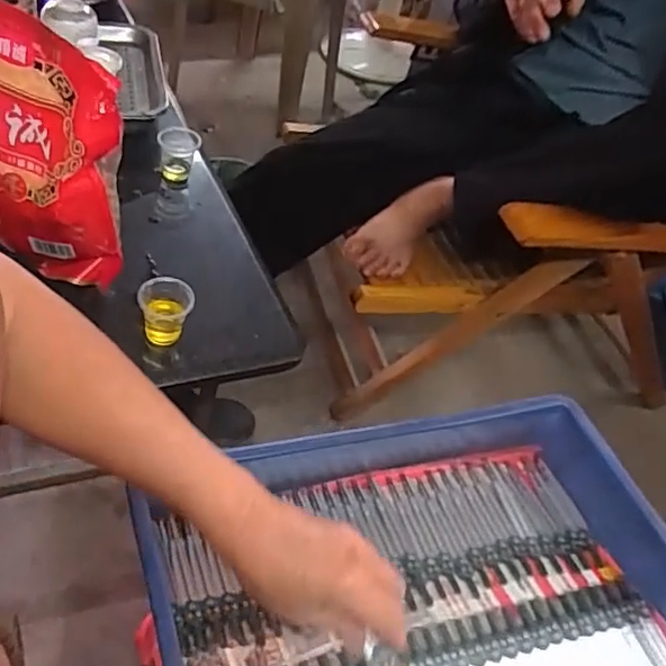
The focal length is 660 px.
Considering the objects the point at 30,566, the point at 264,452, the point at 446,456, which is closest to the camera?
the point at 264,452

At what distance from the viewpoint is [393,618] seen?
15.74 inches

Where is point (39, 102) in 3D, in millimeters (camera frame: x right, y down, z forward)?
(-234, -183, 485)

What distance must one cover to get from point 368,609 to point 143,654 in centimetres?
63.0

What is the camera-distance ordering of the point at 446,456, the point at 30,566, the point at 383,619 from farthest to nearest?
the point at 30,566 → the point at 446,456 → the point at 383,619

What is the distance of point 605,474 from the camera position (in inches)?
26.21

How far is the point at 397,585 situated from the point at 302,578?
0.07 m

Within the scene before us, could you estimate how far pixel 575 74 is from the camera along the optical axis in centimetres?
112.9

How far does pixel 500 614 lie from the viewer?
586mm

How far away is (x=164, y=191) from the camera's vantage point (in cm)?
77.9

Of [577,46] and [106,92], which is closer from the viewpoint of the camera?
[106,92]

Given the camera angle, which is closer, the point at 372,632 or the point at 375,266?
the point at 372,632

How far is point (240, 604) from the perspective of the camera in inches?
19.95

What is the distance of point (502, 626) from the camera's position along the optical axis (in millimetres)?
578

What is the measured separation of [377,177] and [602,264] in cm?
40.5

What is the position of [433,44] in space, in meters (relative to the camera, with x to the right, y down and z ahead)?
(0.164, -0.510, 1.208)

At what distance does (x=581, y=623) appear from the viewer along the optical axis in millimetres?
588

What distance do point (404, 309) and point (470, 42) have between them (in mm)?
476

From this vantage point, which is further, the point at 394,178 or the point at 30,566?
the point at 394,178

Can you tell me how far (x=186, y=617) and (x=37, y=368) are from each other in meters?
0.26

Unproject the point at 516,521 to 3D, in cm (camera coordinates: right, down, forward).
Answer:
(15.7, 17.0, 64.6)

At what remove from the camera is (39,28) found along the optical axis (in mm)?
445

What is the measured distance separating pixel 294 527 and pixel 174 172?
523 millimetres
